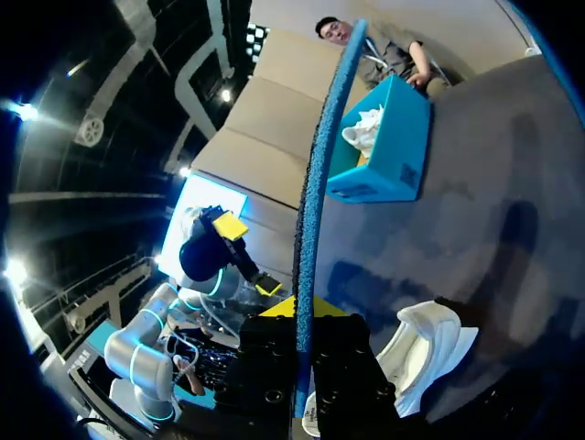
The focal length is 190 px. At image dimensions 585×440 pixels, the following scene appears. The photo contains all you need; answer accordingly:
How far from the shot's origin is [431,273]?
0.248 metres

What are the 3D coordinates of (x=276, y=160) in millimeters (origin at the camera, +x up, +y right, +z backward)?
(673, -193, -2127)

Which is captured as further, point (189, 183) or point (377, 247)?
point (189, 183)

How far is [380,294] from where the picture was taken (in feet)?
1.144

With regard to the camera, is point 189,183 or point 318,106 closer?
point 189,183

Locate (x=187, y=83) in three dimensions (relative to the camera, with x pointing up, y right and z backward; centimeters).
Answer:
(319.5, -253.6, -318.6)

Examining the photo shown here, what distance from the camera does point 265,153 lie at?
2.122 m

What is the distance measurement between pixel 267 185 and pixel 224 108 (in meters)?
4.118

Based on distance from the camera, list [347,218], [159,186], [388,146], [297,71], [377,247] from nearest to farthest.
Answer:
[388,146]
[377,247]
[347,218]
[297,71]
[159,186]

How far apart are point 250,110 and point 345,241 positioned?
218.1 cm

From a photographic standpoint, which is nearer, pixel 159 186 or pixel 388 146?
pixel 388 146

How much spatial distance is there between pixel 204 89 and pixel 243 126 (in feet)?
10.926

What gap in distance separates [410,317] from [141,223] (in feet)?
17.998

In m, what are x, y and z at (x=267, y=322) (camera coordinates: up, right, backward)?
(-0.045, -0.011, -0.076)

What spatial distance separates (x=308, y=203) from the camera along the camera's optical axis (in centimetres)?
6.6

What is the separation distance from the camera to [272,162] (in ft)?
6.898

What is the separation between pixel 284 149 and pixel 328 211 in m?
1.628

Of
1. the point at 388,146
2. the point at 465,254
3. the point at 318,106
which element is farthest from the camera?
the point at 318,106

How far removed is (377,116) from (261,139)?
6.432 feet

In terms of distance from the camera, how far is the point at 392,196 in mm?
395

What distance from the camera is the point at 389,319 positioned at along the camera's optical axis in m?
0.293

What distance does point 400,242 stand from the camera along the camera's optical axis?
35.3 centimetres

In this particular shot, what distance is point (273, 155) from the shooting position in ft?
7.047
